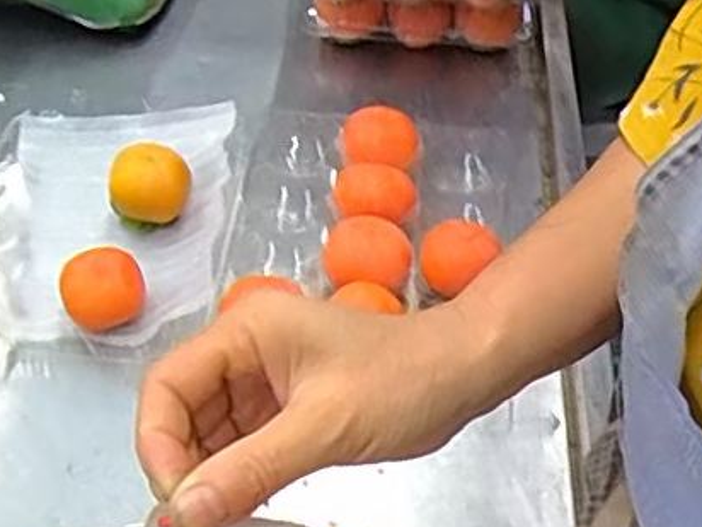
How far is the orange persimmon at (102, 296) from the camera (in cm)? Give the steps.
Edges: (102, 245), (102, 334)
Real size ≈ 5.1 cm
Apparent size = 334 − 245 = 89 px
Focal length ≈ 960 px
Distance from the camera = focal length × real size / apparent size = 960 × 5.1 / 89 = 55.0 cm
